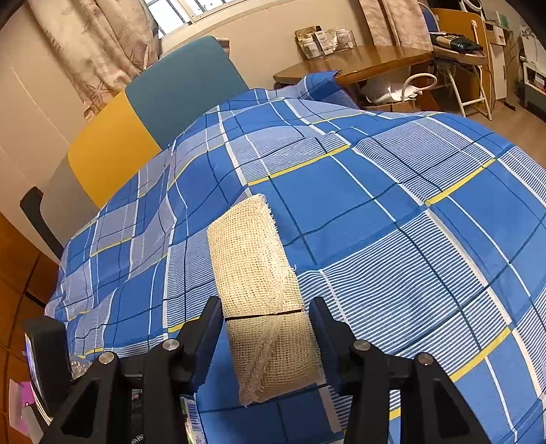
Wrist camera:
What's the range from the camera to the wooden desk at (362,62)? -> The wooden desk at (362,62) is at a depth of 57.3 cm.
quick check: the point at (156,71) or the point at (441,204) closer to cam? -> When the point at (156,71) and the point at (441,204) are compared by distance to the camera, the closer is the point at (441,204).
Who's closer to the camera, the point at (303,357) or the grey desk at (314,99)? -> I don't see the grey desk anywhere in the frame.
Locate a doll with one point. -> I can't tell, because I don't see any doll.
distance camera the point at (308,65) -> From where the picture was taken, the point at (308,65) is about 81.0 cm away.
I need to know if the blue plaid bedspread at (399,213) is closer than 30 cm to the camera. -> Yep
